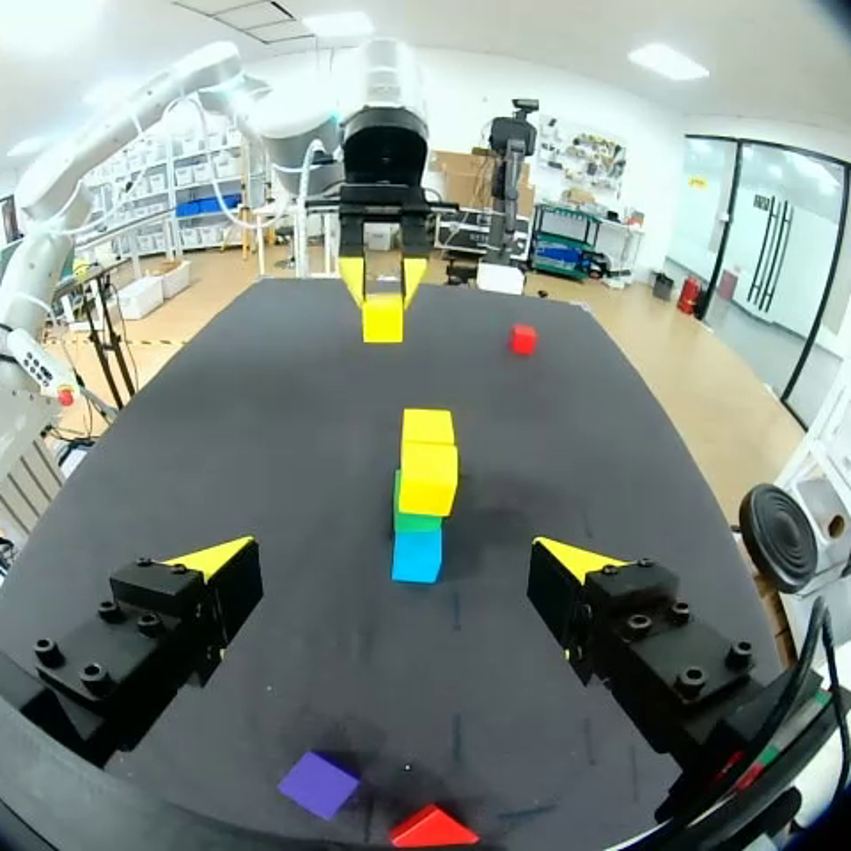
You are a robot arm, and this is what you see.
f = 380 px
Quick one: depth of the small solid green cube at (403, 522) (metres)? 0.234
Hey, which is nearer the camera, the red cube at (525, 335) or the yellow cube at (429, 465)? yellow cube
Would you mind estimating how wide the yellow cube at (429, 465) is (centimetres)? 3.0
